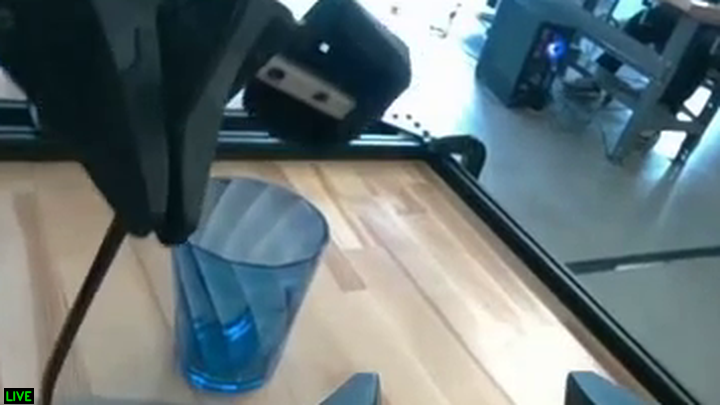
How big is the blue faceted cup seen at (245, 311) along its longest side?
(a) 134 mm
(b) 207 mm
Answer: a
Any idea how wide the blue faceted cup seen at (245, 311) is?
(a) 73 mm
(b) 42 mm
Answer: a
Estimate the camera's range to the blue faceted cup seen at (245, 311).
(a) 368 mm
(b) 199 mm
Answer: a
